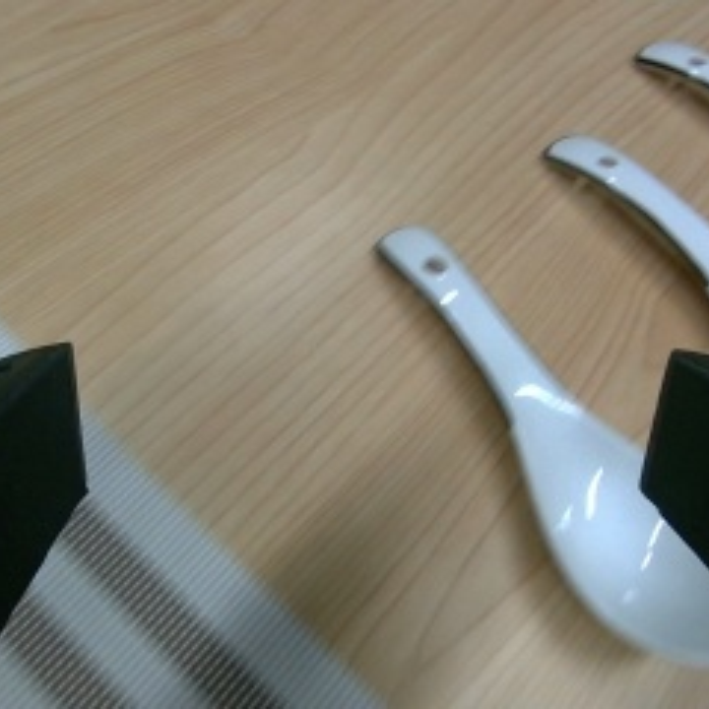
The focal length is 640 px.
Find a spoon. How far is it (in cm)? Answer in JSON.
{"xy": [651, 589], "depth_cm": 14.2}
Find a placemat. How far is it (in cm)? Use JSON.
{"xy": [149, 627], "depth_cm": 14.6}
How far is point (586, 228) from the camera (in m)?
0.207
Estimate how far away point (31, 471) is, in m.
0.082
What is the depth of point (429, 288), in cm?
18.1
